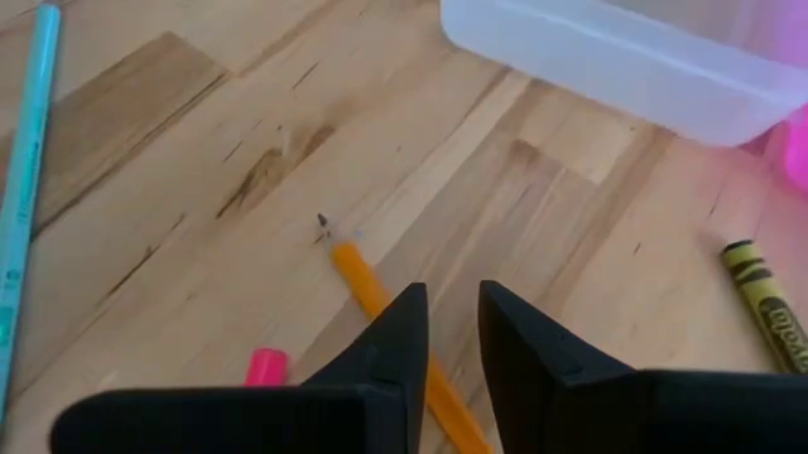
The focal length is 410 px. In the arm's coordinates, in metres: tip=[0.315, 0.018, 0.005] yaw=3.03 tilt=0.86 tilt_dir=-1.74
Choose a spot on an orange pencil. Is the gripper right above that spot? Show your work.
Orange pencil: at (378, 296)
Where the gripper would land: (443, 312)
Offset right in the picture ≈ -0.019 m
Offset up in the picture ≈ 0.004 m
Picture right, in the arm's axes = (cos(yaw), sin(yaw)) = (cos(3.03), sin(3.03)) = (-0.994, 0.111)
Picture up, in the arm's axes = (-sin(yaw), cos(yaw)) = (-0.111, -0.994)
Move = offset right * picture right + offset up * picture up = -0.019 * (-0.994, 0.111) + 0.004 * (-0.111, -0.994) = (0.018, -0.006) m
New position = tip + move = (0.315, 0.018) + (0.018, -0.006) = (0.333, 0.012) m
Distance to move = sqrt(0.018^2 + (-0.006)^2) = 0.019 m
Lined up (within 0.02 m)? 0.019 < 0.02, so yes
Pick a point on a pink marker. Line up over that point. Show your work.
Pink marker: at (264, 366)
Where the gripper would land: (443, 312)
Offset right in the picture ≈ -0.049 m
Offset up in the picture ≈ -0.016 m
Picture right, in the arm's axes = (cos(yaw), sin(yaw)) = (cos(3.03), sin(3.03)) = (-0.994, 0.111)
Picture up, in the arm's axes = (-sin(yaw), cos(yaw)) = (-0.111, -0.994)
Move = offset right * picture right + offset up * picture up = -0.049 * (-0.994, 0.111) + (-0.016) * (-0.111, -0.994) = (0.050, 0.010) m
New position = tip + move = (0.315, 0.018) + (0.050, 0.010) = (0.365, 0.028) m
Distance to move = sqrt(0.050^2 + 0.010^2) = 0.051 m
Lined up already (within 0.02 m)? 0.051 >= 0.02, so no
